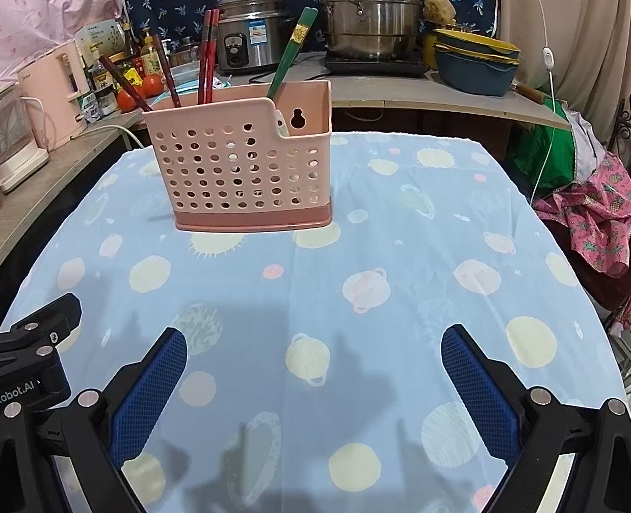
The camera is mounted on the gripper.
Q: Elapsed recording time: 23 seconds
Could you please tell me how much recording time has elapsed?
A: The elapsed recording time is 23 seconds.
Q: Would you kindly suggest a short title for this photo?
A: Robot Grippers at a Covered Table
Q: Estimate the depth separation of the pink perforated utensil holder near (246, 160) relative to the point at (327, 498). No need to be exact.
A: The pink perforated utensil holder near (246, 160) sits deeper in the scene than the point at (327, 498), by 5 inches.
Q: how far apart the pink perforated utensil holder near (246, 160) and the rice cooker near (252, 33)
No need to be exact.
A: Between the pink perforated utensil holder near (246, 160) and the rice cooker near (252, 33), the distance is 28 inches.
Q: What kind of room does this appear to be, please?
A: A home kitchen.
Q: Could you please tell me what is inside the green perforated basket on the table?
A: The basket is pink; it holds chopsticks and a green-handled utensil.
Q: Which one is farther, camera-wise: the point at (176, 358) or the rice cooker near (252, 33)?
A: Measured from the camera, the farther of the point at (176, 358) and the rice cooker near (252, 33) is the rice cooker near (252, 33).
